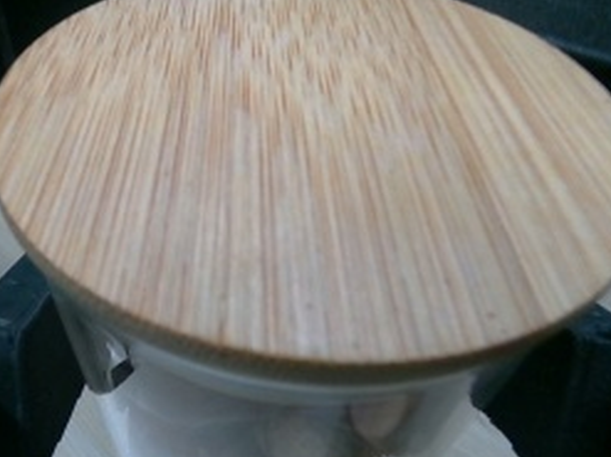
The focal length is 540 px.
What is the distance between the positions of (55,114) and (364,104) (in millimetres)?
39

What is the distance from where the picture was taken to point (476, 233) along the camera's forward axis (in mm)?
58

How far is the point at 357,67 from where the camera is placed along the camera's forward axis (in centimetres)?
7.8

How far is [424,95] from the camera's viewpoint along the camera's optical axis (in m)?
0.074

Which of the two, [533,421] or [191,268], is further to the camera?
[533,421]

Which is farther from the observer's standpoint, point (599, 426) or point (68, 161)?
point (599, 426)

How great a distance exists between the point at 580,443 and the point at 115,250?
67 mm

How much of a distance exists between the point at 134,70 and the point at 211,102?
13mm

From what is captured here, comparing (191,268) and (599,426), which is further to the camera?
(599,426)

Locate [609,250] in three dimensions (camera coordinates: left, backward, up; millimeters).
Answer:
(-30, -59, -2)

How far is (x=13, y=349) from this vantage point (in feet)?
0.204

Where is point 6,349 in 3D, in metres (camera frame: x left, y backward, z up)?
(0.037, -0.062, -0.015)

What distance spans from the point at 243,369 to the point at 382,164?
0.030 meters

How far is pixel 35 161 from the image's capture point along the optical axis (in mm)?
56

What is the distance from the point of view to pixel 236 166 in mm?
60

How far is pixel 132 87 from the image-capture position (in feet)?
0.222

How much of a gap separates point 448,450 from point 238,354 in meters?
0.262

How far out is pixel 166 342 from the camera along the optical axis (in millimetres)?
46

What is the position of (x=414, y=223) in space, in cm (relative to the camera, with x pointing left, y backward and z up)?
(-1.1, -5.8, 0.0)

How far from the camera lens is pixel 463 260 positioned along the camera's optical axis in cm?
5.5
